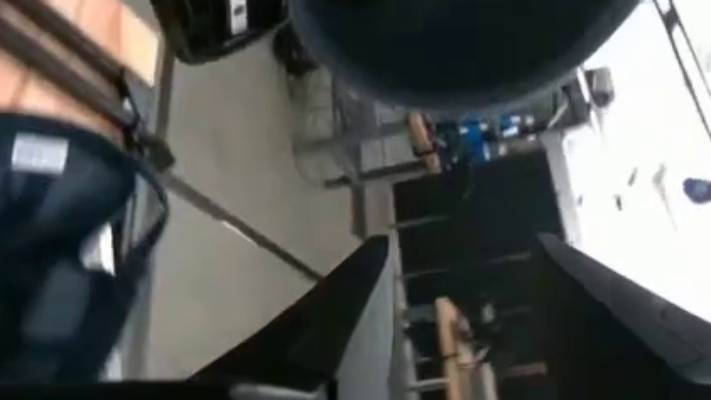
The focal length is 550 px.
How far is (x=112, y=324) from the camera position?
42.2 cm

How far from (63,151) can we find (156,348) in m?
1.808

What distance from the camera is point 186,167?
239.0 centimetres

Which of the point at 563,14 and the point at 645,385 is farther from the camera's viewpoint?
the point at 563,14

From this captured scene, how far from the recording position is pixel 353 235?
422.9cm

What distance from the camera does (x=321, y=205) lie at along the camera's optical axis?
3.714 m

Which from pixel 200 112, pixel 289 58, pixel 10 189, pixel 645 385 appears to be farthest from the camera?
pixel 289 58

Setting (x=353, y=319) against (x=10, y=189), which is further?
(x=10, y=189)

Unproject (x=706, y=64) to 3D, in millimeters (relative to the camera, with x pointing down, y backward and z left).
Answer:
(-678, -2539, -1769)

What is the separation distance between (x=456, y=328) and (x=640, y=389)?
10.055ft

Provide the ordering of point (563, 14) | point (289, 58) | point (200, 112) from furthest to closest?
point (289, 58), point (200, 112), point (563, 14)

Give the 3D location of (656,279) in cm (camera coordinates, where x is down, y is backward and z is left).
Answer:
(57.4, -373.5, -215.3)

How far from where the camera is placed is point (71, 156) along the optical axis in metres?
0.388

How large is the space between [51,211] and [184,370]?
6.205 ft

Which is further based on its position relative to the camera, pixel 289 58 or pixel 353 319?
pixel 289 58

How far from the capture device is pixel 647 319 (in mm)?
67

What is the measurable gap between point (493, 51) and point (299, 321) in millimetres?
125

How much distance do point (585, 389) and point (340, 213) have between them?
3968 mm

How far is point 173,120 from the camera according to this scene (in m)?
2.357

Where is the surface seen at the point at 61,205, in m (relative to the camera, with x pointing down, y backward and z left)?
(0.003, -0.401, 0.199)

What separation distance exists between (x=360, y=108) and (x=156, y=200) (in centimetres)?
319.5

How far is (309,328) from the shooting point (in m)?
0.069

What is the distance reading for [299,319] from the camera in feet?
0.234
